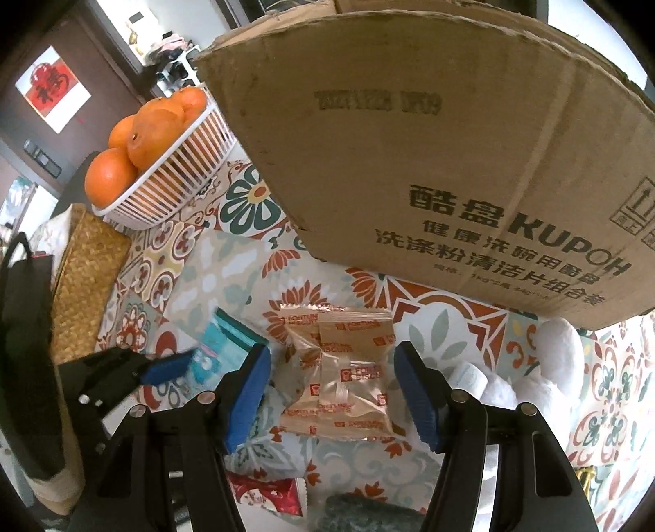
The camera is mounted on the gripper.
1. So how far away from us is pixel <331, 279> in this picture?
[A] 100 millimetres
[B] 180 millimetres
[B]
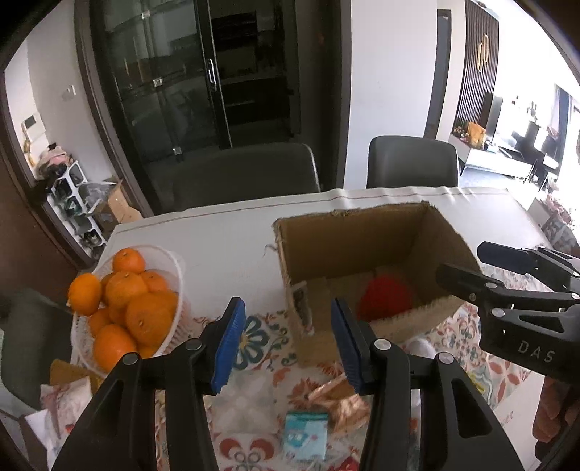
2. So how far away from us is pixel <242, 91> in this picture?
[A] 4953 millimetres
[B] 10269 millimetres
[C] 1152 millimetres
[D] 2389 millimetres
[D]
